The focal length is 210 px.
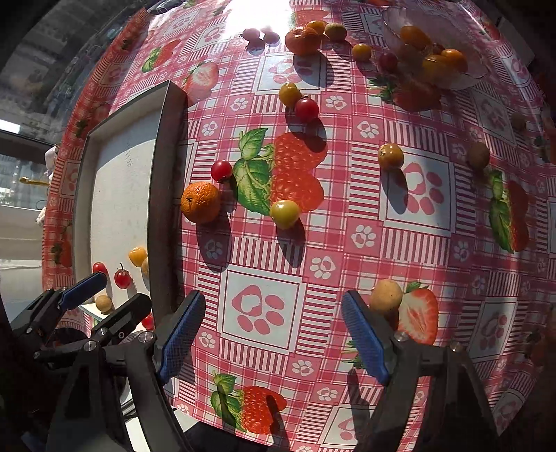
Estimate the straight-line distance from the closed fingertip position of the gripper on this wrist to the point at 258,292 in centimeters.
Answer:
5.1

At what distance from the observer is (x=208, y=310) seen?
0.190 meters

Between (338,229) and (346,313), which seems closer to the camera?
(346,313)

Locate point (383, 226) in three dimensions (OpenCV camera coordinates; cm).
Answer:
(8.6, -0.8, 15.2)

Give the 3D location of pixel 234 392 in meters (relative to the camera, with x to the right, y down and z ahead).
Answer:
(-0.040, 0.164, 0.180)

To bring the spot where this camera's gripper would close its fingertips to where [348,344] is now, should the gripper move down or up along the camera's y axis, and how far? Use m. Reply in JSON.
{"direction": "down", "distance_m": 0.053}

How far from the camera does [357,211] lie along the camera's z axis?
0.515 ft

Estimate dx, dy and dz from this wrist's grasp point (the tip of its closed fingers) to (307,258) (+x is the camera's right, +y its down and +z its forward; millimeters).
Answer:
(26, -20, 38)

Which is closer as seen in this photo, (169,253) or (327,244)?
(327,244)

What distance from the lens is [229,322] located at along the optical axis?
7.19 inches

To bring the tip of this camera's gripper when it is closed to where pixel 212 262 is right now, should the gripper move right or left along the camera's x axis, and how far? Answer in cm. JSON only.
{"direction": "left", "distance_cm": 5.6}

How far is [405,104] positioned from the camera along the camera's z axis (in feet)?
0.475

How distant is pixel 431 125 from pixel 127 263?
36.4 centimetres

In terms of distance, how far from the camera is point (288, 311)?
0.170m

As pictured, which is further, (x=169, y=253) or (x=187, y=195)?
(x=169, y=253)

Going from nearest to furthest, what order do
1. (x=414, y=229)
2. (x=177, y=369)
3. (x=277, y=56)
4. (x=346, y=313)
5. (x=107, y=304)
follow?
(x=177, y=369) < (x=346, y=313) < (x=414, y=229) < (x=277, y=56) < (x=107, y=304)

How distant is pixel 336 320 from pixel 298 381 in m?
0.072

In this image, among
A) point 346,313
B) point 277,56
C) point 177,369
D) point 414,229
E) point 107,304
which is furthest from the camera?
point 107,304

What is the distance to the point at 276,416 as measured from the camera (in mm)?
167

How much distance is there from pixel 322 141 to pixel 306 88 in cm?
6.4

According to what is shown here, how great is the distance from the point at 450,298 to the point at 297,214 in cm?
15.4

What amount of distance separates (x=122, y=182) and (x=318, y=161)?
0.244 m

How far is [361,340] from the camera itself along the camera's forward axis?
0.080 m

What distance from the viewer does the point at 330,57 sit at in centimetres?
16.4

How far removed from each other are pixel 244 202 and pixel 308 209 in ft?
0.181

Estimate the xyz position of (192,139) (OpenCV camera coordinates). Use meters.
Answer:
(-0.086, -0.106, 0.201)

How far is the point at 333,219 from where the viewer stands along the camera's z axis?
6.37 inches
